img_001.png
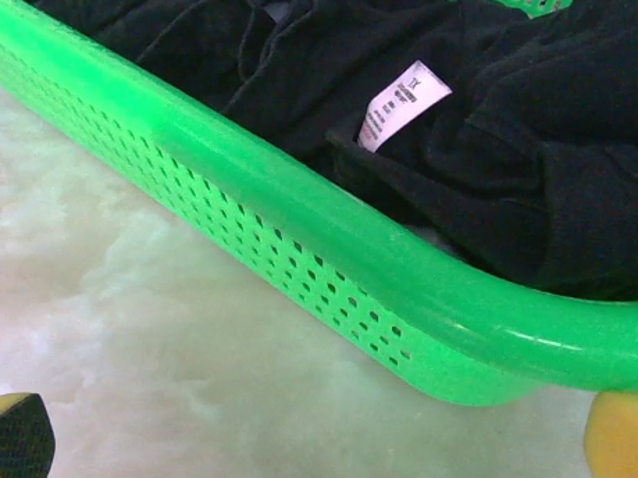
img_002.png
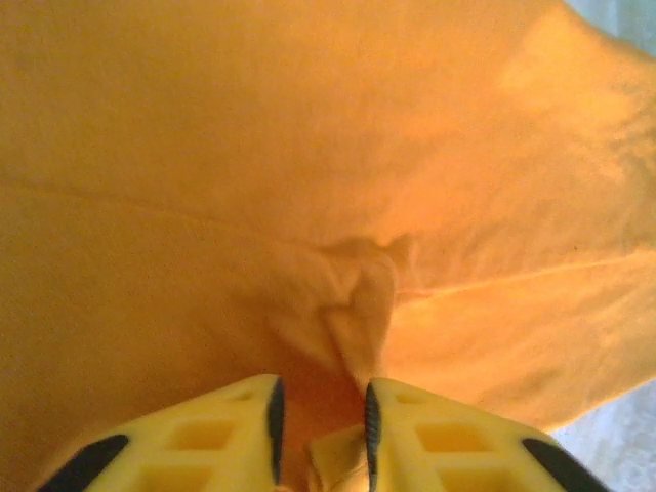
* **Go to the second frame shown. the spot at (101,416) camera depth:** 87 mm
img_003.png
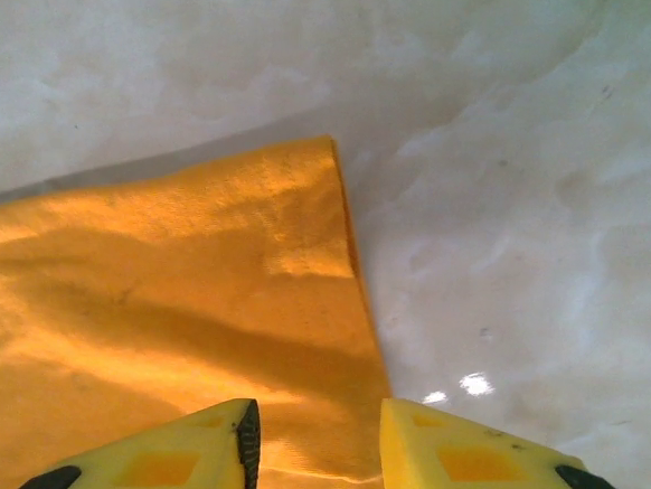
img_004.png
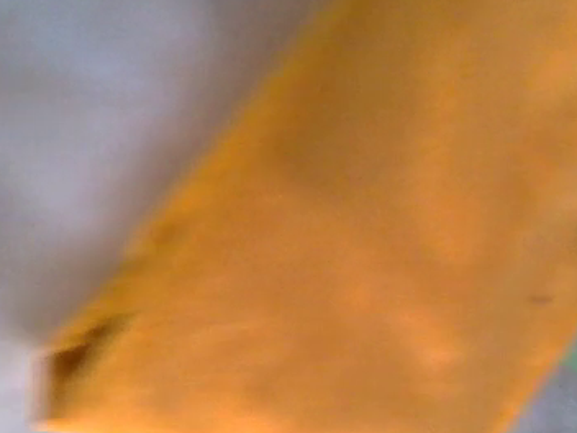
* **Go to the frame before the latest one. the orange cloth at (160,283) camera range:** 150 mm
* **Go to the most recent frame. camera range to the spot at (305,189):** 126 mm
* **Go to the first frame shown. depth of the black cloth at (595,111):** 132 mm
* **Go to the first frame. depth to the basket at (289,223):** 109 mm
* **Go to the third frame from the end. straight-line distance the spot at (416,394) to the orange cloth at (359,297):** 43 mm
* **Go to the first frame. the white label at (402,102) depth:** 171 mm
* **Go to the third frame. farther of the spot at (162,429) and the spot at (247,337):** the spot at (247,337)
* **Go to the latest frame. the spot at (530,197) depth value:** 181 mm
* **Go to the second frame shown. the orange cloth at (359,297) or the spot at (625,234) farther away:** the spot at (625,234)
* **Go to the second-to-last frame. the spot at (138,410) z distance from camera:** 157 mm
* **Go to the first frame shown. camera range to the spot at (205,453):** 169 mm
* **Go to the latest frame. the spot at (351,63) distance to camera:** 120 mm
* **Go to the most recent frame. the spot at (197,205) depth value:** 116 mm
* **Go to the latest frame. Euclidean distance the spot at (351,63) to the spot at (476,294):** 91 mm
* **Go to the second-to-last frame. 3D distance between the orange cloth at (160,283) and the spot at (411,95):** 105 mm
